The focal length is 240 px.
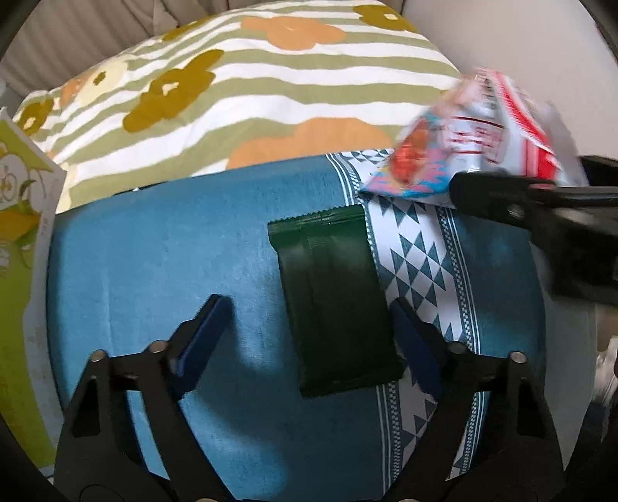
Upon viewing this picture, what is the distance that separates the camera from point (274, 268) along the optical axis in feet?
0.401

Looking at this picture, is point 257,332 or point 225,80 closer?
point 257,332

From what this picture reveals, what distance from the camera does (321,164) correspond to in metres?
0.154

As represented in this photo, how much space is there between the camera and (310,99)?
0.382 m

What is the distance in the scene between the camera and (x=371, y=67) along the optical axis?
17.11 inches

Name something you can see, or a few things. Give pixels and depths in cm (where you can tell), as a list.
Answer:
- green-and-white printed cardboard snack box (15, 239)
- flat dark green foil sachet (336, 301): 10.4 cm
- blue cloth-covered table (154, 250): 12.4 cm
- green-striped floral quilt (251, 88): 35.3 cm

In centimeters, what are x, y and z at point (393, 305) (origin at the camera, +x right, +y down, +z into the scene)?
(3.9, 3.2, 10.3)

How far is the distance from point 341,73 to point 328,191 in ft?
1.426

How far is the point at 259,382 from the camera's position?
0.337 feet

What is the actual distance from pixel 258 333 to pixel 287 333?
0.047 feet

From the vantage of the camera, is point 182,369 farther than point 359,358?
No

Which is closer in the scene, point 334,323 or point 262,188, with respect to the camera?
point 334,323

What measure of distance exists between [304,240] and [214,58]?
1.777 ft

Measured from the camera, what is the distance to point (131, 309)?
11.1 cm

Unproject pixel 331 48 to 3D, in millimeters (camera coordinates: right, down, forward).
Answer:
(57, -472, 459)

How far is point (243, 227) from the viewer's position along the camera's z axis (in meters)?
0.130

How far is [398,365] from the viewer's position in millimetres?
93
